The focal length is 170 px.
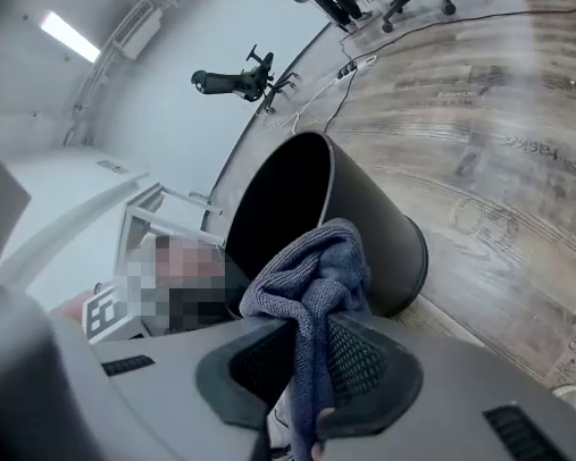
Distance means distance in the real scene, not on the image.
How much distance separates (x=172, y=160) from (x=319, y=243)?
3.977 meters

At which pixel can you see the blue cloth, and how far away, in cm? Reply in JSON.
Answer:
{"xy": [314, 271], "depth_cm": 10.5}

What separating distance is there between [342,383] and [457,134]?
0.449 meters

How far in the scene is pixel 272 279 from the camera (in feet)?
0.334

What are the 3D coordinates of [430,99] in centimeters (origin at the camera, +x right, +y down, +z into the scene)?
(36.1, -34.9, 28.9)

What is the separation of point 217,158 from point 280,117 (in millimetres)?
2312

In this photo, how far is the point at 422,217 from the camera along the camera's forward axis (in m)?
0.258

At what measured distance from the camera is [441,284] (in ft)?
0.658

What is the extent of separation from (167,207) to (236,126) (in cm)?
200.5

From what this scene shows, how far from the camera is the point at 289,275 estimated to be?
102 millimetres

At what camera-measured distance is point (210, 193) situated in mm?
3568

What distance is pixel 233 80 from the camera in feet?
5.135

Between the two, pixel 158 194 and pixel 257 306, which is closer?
pixel 257 306

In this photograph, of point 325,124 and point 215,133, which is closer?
point 325,124

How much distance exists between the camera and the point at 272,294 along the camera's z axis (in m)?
0.100

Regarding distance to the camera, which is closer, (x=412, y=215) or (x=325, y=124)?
(x=412, y=215)

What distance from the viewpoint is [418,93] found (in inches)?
12.69

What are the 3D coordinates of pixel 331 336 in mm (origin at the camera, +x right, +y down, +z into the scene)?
(24, 63, 90)
